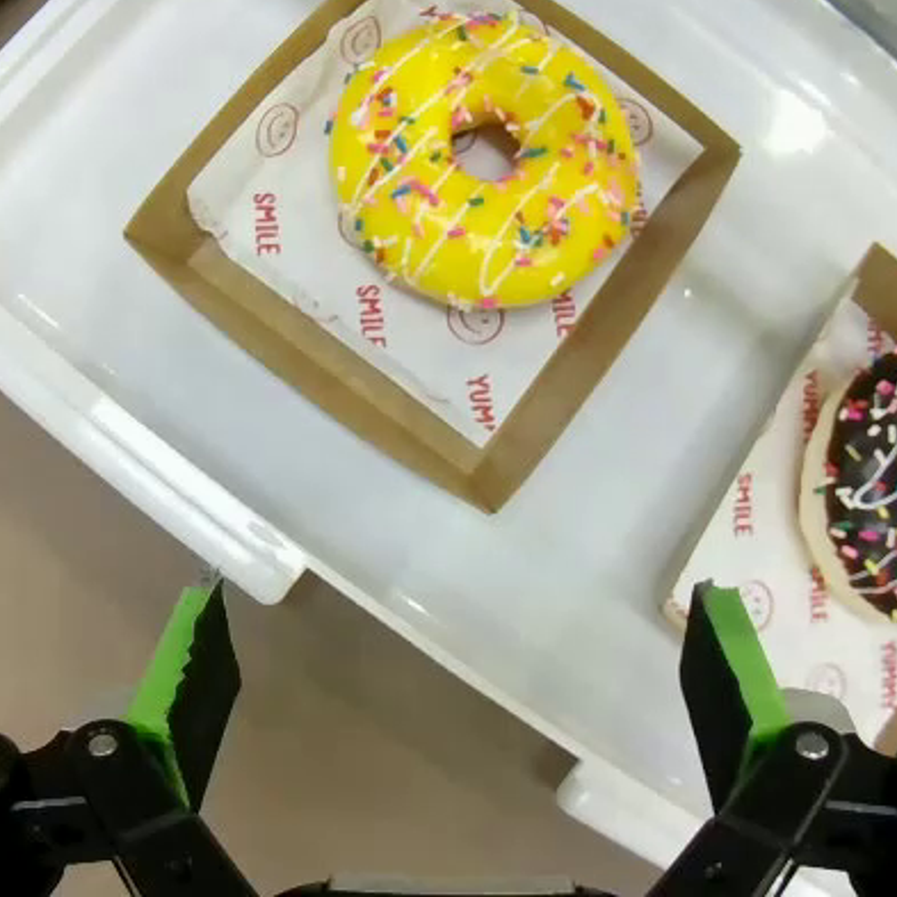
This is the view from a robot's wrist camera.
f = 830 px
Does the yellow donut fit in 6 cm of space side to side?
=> no
